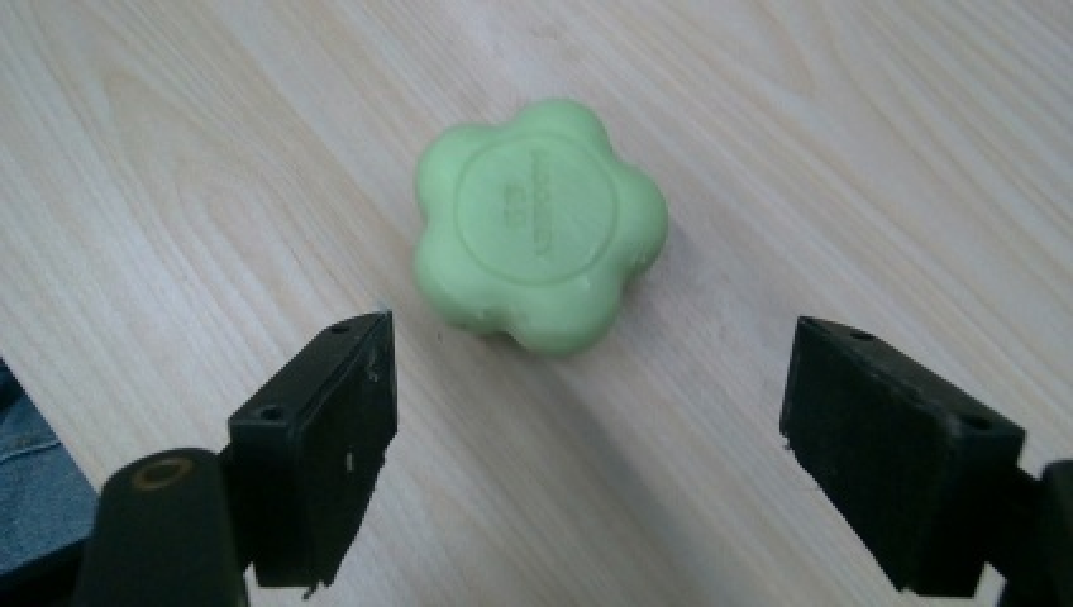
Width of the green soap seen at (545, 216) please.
Just about 0.059 m.
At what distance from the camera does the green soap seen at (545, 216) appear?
Around 0.131 m.
